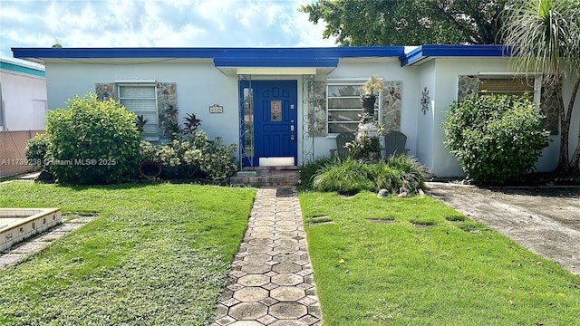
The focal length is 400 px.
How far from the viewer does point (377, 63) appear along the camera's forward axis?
9836 mm

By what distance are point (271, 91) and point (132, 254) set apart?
6.50m

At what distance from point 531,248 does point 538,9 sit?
5.45m

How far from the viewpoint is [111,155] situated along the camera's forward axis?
7.90 meters

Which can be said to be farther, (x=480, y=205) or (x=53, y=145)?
(x=53, y=145)

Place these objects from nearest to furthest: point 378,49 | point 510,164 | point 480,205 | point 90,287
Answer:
point 90,287 → point 480,205 → point 510,164 → point 378,49

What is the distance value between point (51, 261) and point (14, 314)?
43.5 inches

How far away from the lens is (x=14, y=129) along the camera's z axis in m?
12.7

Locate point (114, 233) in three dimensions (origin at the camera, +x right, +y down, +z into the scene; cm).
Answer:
(-215, 86, 493)

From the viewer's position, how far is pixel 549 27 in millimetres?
7559

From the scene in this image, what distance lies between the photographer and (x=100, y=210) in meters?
6.02

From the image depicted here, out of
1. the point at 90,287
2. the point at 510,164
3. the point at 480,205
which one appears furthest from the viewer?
the point at 510,164

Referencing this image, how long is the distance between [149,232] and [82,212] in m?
1.65

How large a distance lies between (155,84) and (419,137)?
6571mm

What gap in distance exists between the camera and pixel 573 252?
429cm

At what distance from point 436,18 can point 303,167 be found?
35.0 ft

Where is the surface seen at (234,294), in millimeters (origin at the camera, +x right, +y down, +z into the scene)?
(-473, 1120, 3414)

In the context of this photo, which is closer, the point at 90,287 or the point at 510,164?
the point at 90,287

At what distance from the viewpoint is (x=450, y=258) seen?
4043mm

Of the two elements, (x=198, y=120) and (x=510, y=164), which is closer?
(x=510, y=164)

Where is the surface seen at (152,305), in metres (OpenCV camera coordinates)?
(-1.06, 1.11, 3.11)

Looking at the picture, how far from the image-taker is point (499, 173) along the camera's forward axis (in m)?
7.75

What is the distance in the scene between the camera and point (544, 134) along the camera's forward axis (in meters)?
7.62
